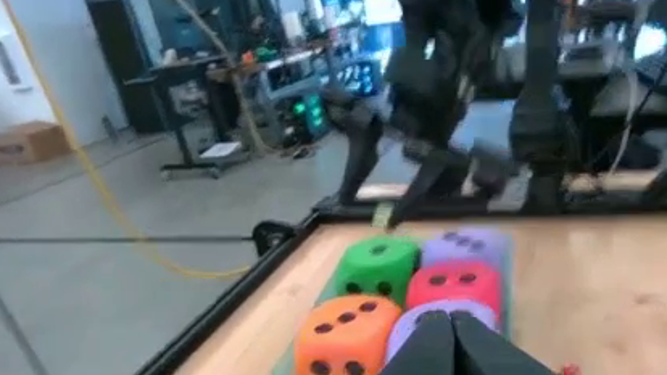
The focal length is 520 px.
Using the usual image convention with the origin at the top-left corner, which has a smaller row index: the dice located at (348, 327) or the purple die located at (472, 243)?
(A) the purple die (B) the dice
A
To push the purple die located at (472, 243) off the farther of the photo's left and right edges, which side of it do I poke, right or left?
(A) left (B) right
B
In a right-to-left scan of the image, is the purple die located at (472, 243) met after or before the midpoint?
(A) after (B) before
B
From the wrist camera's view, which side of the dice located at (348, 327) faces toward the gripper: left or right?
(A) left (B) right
B
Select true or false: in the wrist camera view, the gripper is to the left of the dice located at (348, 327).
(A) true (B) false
B
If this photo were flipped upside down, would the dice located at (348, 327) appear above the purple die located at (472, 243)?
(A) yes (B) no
A
